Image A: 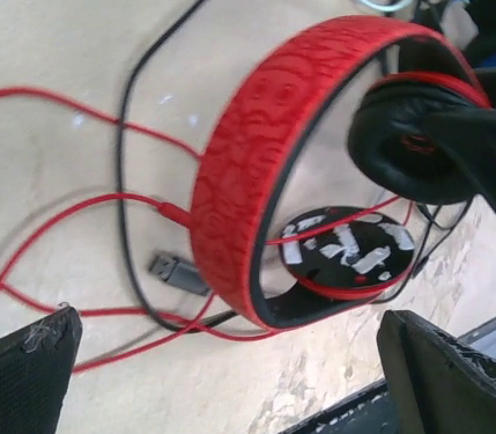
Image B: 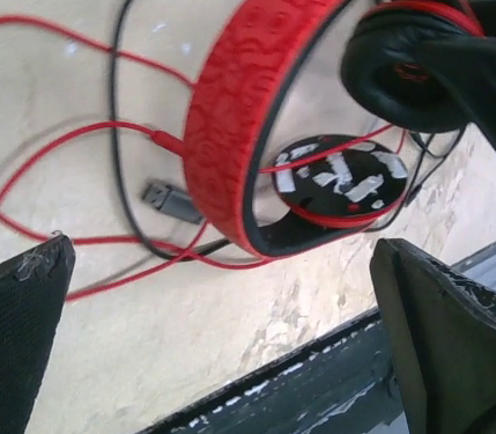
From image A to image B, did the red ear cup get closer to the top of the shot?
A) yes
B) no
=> A) yes
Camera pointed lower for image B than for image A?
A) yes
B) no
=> A) yes
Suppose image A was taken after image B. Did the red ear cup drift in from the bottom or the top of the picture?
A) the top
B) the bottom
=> A) the top
